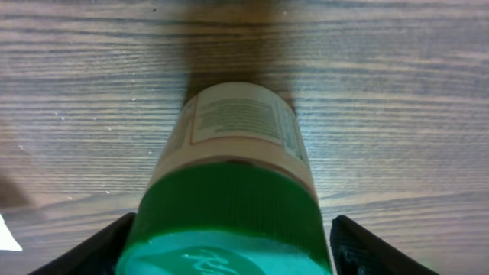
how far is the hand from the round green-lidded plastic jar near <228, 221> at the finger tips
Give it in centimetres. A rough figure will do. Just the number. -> 4
